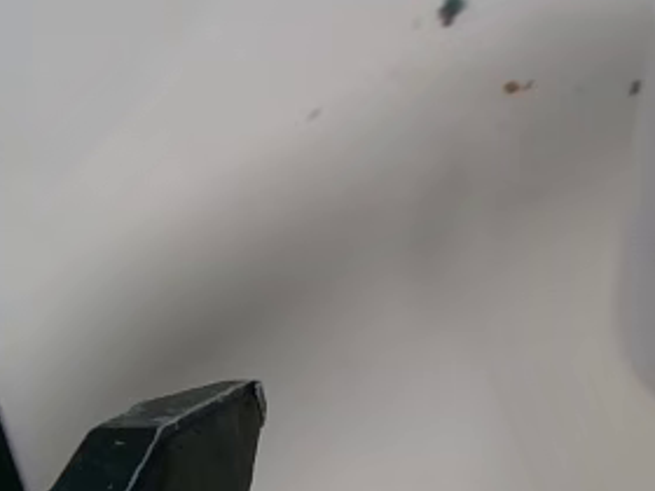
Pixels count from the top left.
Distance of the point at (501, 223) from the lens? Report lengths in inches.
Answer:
14.4 in
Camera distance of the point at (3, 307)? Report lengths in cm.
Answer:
39.8 cm
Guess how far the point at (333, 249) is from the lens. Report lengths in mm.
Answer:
377 mm
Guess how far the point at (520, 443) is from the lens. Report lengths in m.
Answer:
0.303 m
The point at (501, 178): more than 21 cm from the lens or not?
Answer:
yes
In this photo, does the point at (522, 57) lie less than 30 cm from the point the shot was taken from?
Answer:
no
